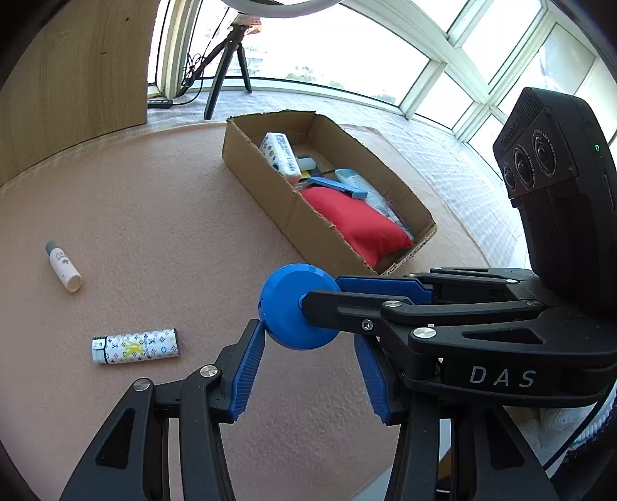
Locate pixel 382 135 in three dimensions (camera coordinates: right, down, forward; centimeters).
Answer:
(19.2, -33.9, 54.6)

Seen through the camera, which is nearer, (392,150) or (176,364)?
(176,364)

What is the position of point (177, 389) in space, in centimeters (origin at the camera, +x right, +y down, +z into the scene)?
(-4.7, 4.5, 6.6)

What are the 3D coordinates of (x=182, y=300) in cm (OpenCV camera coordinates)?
(-11.2, 3.3, 18.6)

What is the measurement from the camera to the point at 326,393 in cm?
18.8

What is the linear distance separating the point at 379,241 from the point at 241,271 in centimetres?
13.4

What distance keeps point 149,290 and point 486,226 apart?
30.46 inches

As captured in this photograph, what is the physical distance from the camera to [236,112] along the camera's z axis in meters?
0.377

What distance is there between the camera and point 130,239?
190 millimetres

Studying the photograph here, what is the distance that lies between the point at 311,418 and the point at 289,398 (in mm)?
27

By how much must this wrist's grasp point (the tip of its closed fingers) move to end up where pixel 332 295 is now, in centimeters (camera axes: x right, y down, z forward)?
(1.0, -2.0, -2.7)

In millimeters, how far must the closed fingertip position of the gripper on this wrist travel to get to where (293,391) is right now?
90

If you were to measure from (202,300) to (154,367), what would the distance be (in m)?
0.075

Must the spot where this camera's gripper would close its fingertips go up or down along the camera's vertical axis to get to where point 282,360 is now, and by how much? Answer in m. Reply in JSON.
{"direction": "down", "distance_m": 0.050}

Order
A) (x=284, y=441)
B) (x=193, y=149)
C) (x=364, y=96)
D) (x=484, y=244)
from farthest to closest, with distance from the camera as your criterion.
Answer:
(x=364, y=96) → (x=484, y=244) → (x=193, y=149) → (x=284, y=441)

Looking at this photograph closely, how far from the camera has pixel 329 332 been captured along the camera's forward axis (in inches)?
4.72

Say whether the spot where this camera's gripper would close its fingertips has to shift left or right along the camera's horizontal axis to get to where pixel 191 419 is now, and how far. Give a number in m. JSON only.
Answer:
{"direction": "left", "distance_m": 0.033}

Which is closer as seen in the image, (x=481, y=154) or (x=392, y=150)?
(x=392, y=150)

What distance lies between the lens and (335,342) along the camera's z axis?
0.713 feet

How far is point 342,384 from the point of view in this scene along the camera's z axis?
0.197m

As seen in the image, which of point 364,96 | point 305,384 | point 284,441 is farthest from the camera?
point 364,96

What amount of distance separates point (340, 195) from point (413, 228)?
0.426ft

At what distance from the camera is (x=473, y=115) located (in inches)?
40.99

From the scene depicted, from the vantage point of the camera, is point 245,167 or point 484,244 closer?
point 245,167

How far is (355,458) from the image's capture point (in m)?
0.160

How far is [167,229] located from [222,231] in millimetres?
60

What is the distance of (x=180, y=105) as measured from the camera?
0.338 metres
